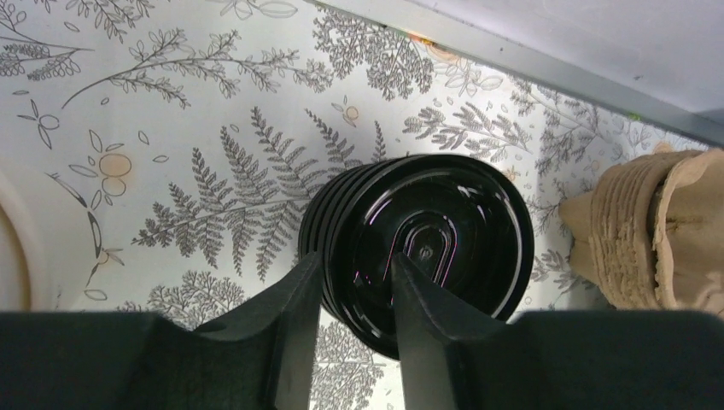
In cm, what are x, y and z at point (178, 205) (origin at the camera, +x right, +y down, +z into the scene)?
(-9.3, -0.2, 18.3)

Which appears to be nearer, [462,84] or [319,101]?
[319,101]

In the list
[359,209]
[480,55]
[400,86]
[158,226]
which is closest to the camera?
[359,209]

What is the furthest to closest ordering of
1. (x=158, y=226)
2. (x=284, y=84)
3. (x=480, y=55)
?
(x=480, y=55), (x=284, y=84), (x=158, y=226)

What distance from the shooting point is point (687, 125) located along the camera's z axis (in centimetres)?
36.3

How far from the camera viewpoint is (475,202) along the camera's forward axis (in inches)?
6.61

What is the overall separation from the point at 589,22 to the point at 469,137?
10.8 centimetres

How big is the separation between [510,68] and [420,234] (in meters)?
0.180

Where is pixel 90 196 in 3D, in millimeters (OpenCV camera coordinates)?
(-126, -6, 168)

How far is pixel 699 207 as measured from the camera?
0.848ft

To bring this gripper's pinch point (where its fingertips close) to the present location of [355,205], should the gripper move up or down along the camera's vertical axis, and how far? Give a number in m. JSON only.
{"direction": "up", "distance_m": 0.020}

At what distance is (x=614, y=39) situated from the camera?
0.260 metres

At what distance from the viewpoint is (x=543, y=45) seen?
0.277 metres

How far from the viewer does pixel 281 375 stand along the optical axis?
0.075m

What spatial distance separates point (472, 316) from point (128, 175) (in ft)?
0.559

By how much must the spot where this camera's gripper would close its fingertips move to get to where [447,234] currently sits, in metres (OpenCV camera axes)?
(0.041, -0.007, 0.020)

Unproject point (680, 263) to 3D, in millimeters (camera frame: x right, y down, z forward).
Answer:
(234, 40, 268)

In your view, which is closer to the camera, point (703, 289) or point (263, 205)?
point (263, 205)

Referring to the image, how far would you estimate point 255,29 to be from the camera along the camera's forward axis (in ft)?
0.642

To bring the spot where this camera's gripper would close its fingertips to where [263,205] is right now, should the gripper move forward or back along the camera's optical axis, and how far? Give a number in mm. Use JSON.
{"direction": "forward", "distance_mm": 50}

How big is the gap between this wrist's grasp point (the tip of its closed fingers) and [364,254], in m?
0.004

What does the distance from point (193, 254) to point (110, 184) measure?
0.164 feet

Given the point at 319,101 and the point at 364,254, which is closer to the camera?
the point at 364,254

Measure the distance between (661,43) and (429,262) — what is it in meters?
0.247

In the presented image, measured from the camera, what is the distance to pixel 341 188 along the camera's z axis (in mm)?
165

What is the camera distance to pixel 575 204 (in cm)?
27.4

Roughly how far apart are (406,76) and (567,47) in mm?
140
